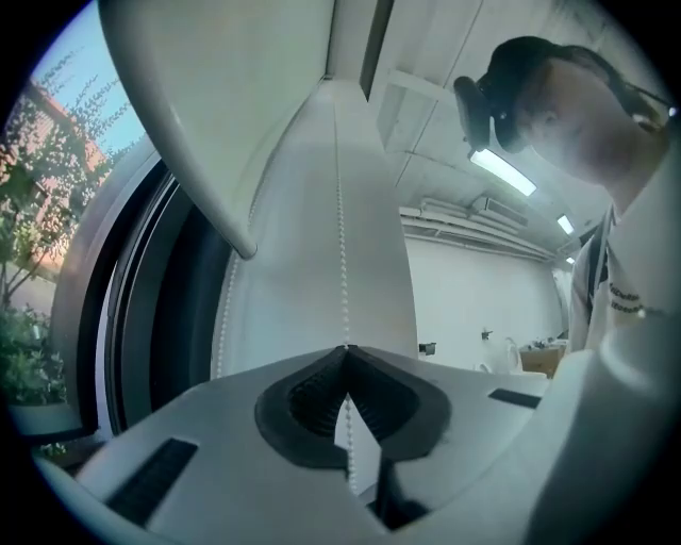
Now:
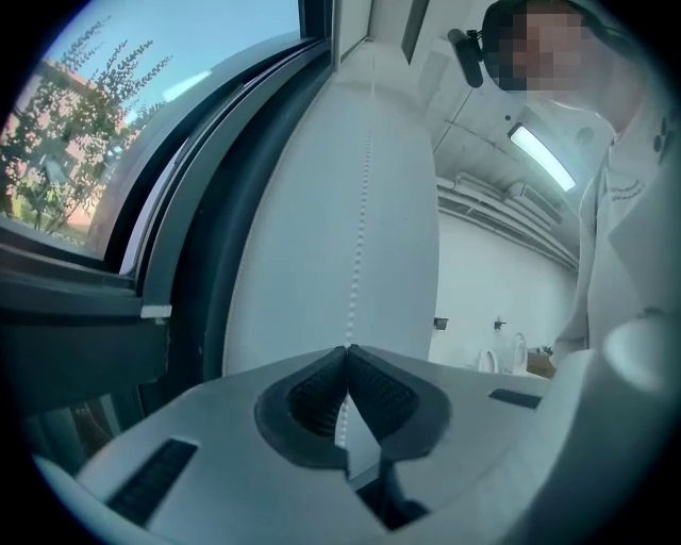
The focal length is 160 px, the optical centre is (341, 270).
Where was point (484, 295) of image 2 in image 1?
[465, 310]
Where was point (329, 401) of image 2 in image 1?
on the gripper
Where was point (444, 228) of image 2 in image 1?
[413, 252]
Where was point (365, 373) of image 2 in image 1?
on the gripper
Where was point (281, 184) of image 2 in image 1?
[228, 333]
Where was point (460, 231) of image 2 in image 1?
[431, 253]
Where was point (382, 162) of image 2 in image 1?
[346, 283]
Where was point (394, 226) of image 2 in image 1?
hidden
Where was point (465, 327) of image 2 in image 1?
[453, 345]
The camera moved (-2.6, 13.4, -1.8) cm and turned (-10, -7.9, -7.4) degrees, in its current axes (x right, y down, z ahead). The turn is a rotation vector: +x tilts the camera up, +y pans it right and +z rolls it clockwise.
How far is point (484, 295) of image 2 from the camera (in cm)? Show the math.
Match in image 1: (465, 310)
Lens distortion: too large to triangulate
Depth by eye ≈ 166.3 cm
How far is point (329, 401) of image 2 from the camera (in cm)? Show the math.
Match in image 1: it moves with the camera, so can't triangulate
Depth by eye ≈ 8.0 cm
